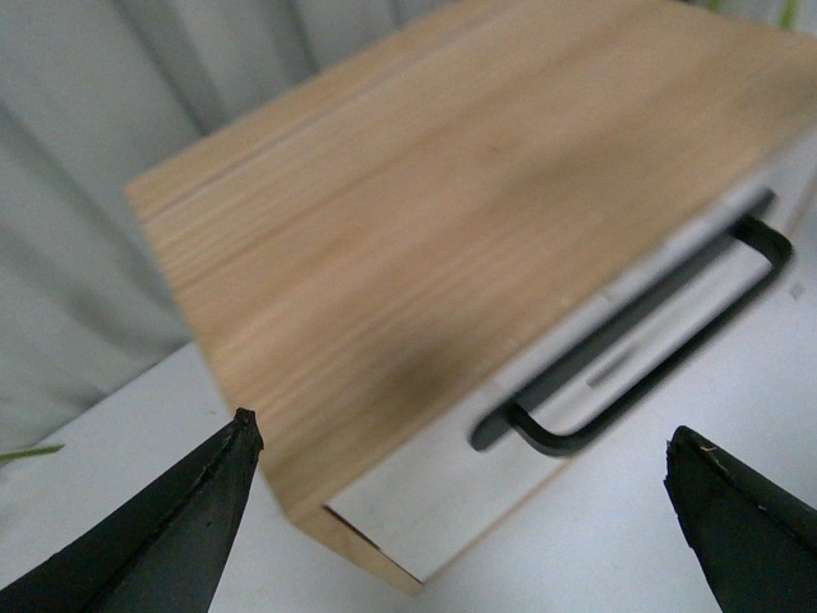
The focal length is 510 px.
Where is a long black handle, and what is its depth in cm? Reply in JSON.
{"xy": [753, 233], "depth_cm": 25.7}
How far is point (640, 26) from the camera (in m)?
0.307
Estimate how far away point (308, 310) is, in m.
0.228
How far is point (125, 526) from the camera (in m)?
0.069
